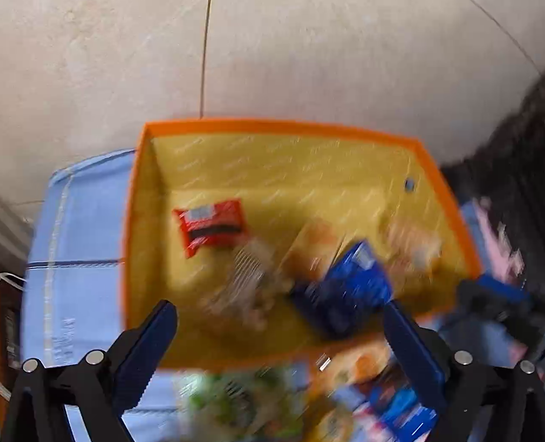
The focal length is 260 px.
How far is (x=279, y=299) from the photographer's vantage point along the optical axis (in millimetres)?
268

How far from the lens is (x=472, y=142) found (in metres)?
0.401

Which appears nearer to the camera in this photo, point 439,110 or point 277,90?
point 277,90

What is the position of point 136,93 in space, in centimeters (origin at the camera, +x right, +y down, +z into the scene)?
(-15.9, -15.1, 25.1)

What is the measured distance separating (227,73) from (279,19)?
0.085 metres

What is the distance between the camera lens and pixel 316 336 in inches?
9.83

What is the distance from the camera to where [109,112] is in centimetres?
26.0

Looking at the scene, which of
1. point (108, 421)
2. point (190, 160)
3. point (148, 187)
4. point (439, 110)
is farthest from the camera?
point (439, 110)

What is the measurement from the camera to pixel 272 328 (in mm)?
252

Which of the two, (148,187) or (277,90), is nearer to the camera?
(148,187)

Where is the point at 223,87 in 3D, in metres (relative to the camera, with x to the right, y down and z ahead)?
(-0.057, -0.156, 0.274)

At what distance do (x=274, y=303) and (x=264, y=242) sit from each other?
75 millimetres

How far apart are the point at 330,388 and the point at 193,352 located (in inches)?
5.60

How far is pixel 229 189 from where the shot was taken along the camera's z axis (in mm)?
331

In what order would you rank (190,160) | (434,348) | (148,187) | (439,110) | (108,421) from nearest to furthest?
(108,421) → (434,348) → (148,187) → (190,160) → (439,110)

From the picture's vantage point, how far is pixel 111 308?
0.761ft

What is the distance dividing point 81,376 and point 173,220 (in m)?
0.258

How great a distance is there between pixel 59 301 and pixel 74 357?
0.224 feet

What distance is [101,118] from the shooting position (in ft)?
0.863

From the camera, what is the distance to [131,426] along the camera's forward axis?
0.565ft

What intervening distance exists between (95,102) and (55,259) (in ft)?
0.648

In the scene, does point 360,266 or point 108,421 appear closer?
point 108,421

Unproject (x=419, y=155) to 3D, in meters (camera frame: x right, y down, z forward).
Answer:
(0.183, -0.084, 0.284)
